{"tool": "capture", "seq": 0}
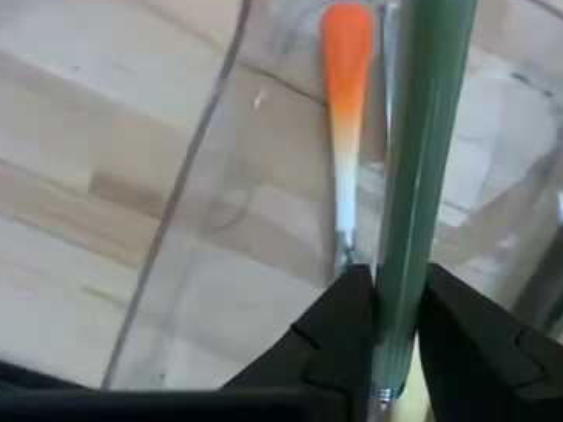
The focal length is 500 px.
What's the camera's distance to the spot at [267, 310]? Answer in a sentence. I'd estimate 26.4cm.
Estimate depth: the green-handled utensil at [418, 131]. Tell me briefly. Around 7.4cm.
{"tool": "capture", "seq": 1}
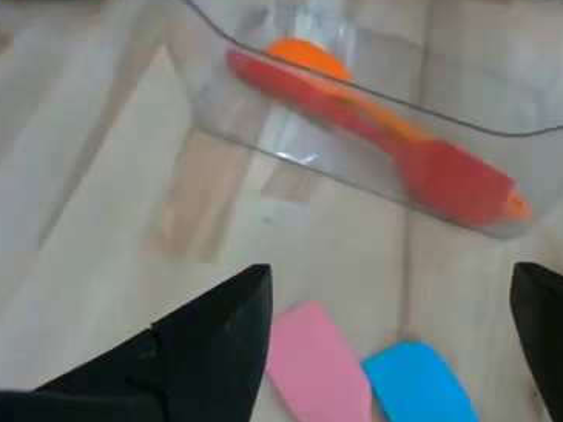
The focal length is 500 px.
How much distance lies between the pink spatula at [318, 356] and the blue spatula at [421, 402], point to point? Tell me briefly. About 5.3cm.
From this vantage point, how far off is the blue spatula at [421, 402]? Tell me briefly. Somewhere near 22.6cm.
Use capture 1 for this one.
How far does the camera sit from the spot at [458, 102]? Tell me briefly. Somewhere near 33.9cm.
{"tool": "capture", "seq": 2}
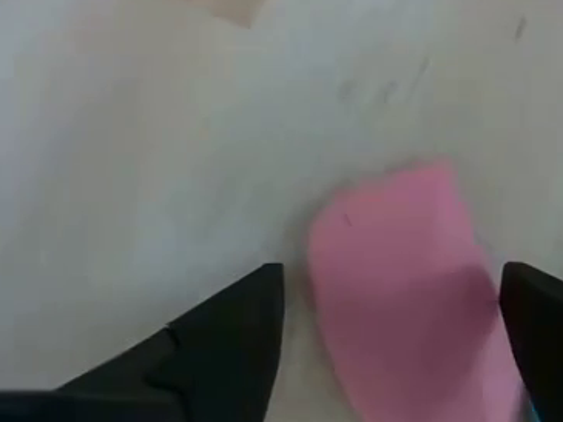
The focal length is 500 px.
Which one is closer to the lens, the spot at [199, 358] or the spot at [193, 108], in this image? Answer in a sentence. The spot at [199, 358] is nearer.
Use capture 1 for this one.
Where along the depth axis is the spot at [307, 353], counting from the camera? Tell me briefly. 24.3cm, roughly.
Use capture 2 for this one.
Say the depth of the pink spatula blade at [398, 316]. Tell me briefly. Maybe 10.6cm.
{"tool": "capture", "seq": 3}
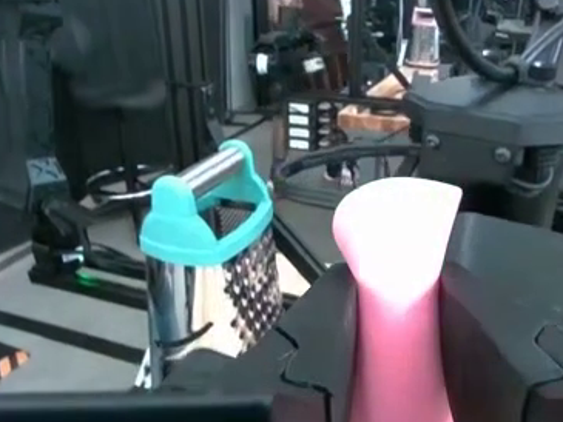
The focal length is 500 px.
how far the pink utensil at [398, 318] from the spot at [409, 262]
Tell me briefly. Around 1.1cm, point to point.
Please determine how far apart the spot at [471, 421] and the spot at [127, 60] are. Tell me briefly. Looks like 286.4cm.
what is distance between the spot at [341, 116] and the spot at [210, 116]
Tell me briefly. approx 105.9cm
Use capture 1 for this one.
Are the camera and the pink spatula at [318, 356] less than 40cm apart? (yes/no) Yes
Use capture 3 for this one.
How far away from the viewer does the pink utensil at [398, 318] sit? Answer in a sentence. The camera is 9.0cm from the pink utensil at [398, 318].
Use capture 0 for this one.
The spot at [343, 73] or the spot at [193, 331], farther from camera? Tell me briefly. The spot at [193, 331], I'd say.
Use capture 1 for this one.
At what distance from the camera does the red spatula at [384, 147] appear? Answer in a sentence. It's about 25.9cm away.
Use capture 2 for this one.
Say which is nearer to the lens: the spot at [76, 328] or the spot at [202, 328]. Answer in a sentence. The nearer one is the spot at [202, 328].
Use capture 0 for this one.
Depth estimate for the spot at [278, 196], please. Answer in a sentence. It's roughly 24.7cm from the lens.
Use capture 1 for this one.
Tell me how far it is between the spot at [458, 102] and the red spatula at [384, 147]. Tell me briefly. approx 11.5cm
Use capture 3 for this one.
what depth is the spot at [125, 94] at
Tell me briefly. About 263.1cm.
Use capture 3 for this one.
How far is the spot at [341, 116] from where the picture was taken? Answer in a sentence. It's 153.0cm away.
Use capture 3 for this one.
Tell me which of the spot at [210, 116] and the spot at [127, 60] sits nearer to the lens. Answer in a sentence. The nearer one is the spot at [210, 116].
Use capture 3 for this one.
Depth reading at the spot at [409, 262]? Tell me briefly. 9.2cm.
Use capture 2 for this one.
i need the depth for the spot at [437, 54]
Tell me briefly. Roughly 11.3cm from the viewpoint.
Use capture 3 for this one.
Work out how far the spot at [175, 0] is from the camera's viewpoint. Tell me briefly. Close to 48.5cm.
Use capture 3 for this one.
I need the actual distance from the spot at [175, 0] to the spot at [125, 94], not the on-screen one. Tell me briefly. About 227.9cm.
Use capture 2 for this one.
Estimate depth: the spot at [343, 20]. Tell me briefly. Looks like 11.5cm.
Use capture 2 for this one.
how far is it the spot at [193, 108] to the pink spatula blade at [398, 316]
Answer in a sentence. It's about 6.4cm.
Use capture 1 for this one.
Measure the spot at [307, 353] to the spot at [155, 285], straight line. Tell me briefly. Just about 8.4cm.
